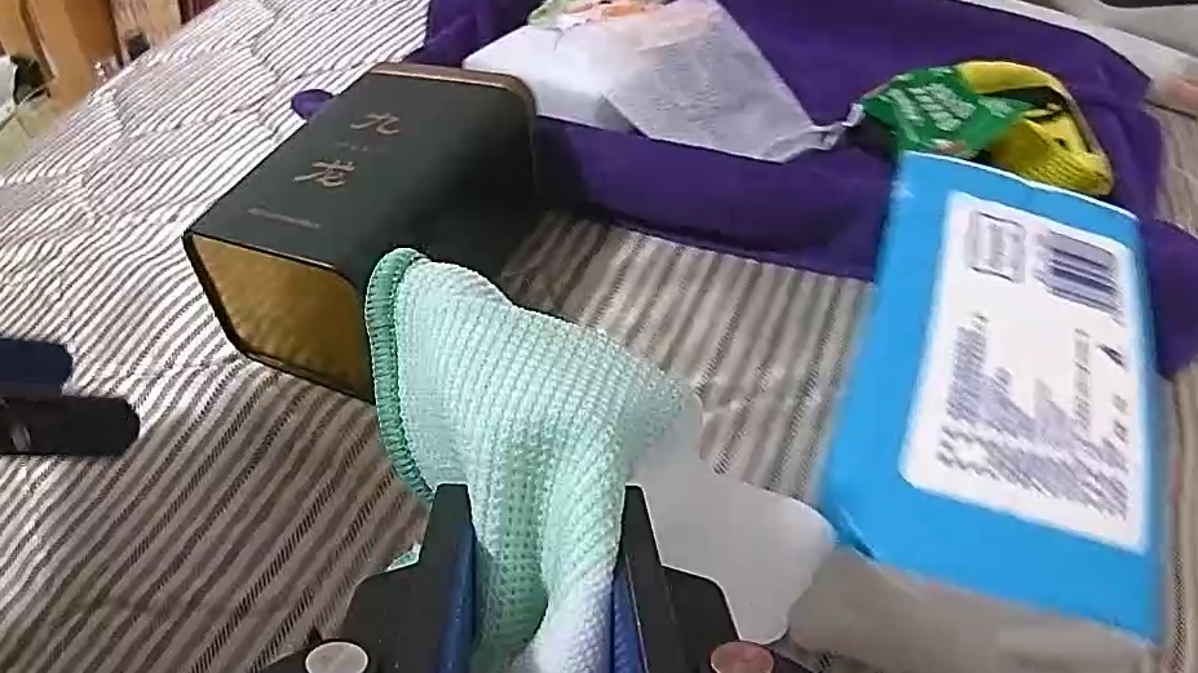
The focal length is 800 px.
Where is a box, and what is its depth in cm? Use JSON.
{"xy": [425, 159], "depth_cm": 26.1}
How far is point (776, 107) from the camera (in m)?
0.338
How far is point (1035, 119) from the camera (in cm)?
29.3
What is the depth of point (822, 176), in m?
0.273
